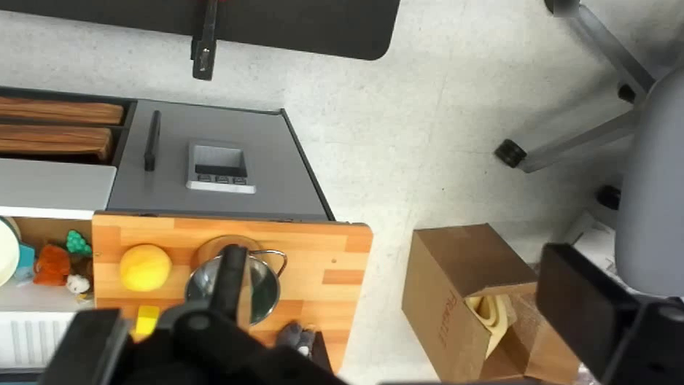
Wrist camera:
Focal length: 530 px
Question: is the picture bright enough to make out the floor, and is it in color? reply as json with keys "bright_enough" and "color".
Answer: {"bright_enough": true, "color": true}

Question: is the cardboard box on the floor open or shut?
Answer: the cardboard box is open.

Question: Distance of the pot at <265, 288> from camera < 110 centimetres? Reply YES or NO.
Answer: YES

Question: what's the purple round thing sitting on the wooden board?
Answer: it's yellow, not purple

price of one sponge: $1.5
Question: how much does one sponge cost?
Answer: $1.5

